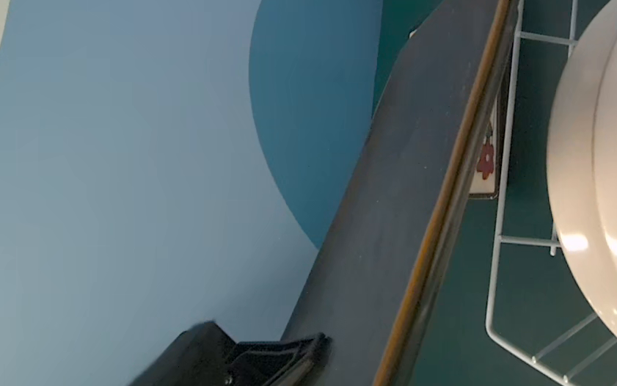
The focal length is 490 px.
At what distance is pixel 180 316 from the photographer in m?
0.868

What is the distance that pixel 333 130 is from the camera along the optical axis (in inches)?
35.36

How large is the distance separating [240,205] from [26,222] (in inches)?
10.41

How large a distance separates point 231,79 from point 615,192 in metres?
0.723

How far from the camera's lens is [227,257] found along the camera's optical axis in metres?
0.875

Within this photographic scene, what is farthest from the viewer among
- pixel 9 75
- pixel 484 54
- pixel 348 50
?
pixel 348 50

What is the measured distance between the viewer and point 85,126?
2.605ft

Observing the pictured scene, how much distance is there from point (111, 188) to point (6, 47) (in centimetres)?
21.9

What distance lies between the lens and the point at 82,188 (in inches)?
31.67

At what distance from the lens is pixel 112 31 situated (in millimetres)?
783

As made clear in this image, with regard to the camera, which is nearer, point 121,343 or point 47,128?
point 47,128

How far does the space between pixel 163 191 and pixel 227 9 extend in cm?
27.6

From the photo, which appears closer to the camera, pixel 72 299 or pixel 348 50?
pixel 72 299

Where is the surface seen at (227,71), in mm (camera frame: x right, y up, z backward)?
(-126, 187, -836)

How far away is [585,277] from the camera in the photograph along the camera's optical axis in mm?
211

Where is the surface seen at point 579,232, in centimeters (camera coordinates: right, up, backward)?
(11.7, -1.8, -20.3)

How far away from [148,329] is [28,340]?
0.443ft

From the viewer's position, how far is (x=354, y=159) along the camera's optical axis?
3.003 ft

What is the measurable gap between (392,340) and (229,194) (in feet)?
2.406

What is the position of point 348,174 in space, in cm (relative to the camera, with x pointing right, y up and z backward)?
(7.4, 3.4, -91.6)

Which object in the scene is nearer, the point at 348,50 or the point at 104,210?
the point at 104,210

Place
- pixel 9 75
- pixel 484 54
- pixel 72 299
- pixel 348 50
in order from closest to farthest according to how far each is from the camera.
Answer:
pixel 484 54, pixel 9 75, pixel 72 299, pixel 348 50

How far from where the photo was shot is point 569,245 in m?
0.211
